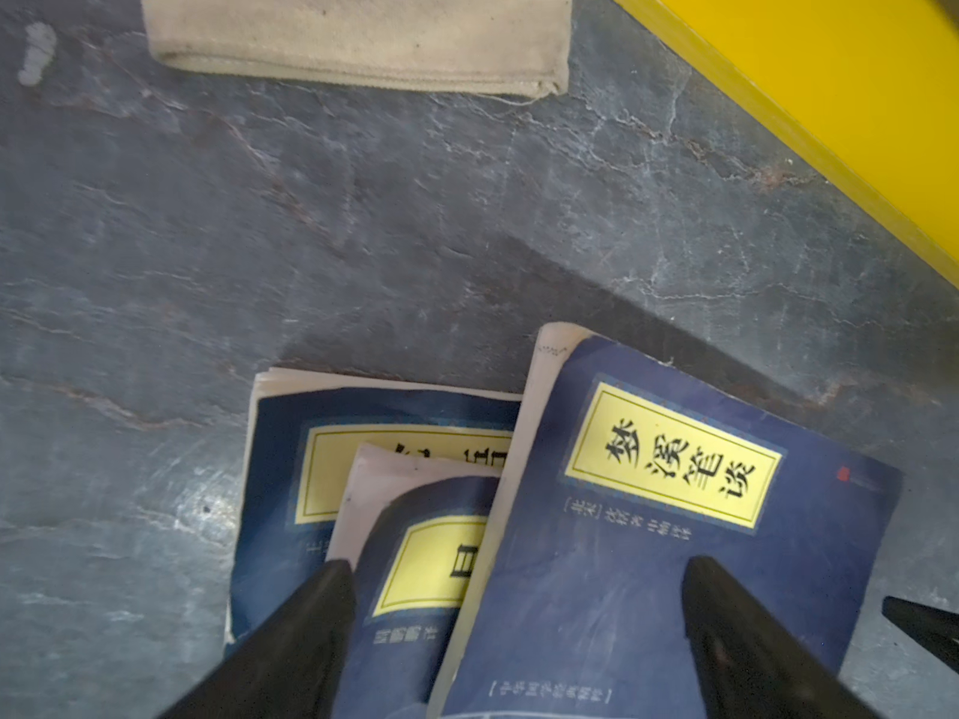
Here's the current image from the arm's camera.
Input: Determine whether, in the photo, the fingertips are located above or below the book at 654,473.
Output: In the photo, the fingertips are below the book at 654,473.
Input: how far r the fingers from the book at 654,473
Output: That's about 0.071 metres.
